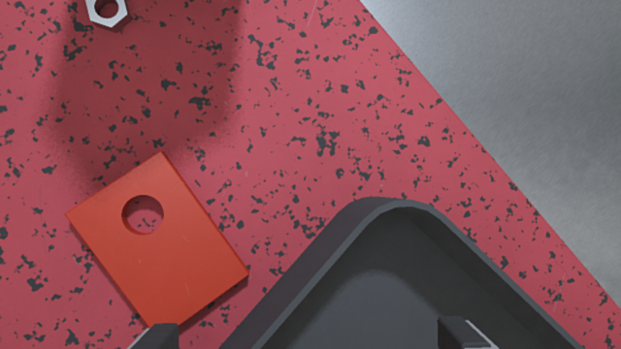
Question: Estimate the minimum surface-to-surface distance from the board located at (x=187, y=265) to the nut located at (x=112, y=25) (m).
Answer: 0.059 metres

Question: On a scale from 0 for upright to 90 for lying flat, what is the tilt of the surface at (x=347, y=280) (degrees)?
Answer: 90 deg

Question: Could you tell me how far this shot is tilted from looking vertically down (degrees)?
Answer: 9 deg

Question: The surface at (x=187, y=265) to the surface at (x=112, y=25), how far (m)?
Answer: 0.113 metres

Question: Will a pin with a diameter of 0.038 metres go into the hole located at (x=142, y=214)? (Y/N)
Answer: N

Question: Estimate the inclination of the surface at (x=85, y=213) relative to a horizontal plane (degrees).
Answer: 0 deg

